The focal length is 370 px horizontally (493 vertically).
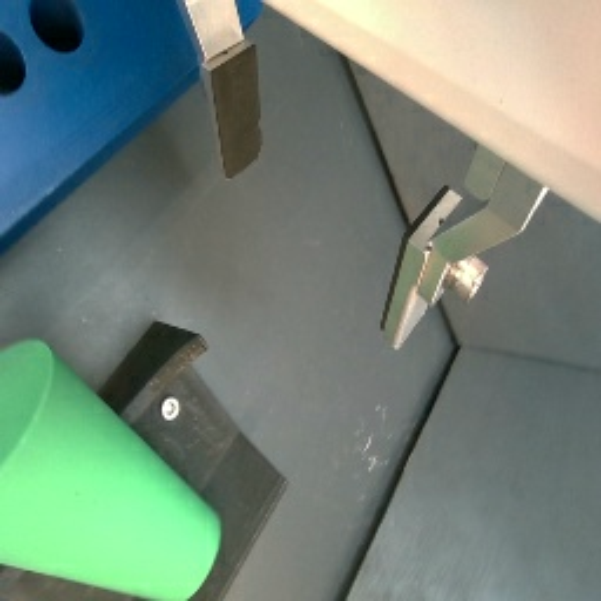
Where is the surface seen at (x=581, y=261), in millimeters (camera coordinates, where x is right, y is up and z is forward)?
(259, 26, 328)

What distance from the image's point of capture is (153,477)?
0.145 metres

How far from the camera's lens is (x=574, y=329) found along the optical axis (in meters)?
0.355

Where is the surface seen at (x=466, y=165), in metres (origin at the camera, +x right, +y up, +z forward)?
(0.146, 0.086, 0.308)

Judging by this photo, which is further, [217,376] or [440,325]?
[440,325]

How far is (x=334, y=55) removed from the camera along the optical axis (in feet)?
0.954

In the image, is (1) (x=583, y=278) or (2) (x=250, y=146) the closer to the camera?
(2) (x=250, y=146)

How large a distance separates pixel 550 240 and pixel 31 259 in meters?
0.389

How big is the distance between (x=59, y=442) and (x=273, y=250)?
7.09 inches

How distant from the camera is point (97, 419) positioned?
11.3cm

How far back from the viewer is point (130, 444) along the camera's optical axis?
0.131 m

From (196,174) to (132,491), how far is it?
149 millimetres

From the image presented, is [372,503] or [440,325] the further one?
[440,325]

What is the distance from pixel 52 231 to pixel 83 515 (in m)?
0.124

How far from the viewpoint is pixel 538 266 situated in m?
0.334

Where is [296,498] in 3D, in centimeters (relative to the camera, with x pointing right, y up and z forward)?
(0.2, -11.3, 27.7)

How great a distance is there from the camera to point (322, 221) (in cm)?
28.7

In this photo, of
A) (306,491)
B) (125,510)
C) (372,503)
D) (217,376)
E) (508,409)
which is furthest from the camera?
(508,409)

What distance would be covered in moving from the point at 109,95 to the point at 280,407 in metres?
0.182

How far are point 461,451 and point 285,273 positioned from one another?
0.704 ft

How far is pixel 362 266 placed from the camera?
0.312 m

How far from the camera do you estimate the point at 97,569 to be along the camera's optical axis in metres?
0.129

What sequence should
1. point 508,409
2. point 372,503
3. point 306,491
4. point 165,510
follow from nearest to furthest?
point 165,510, point 306,491, point 372,503, point 508,409
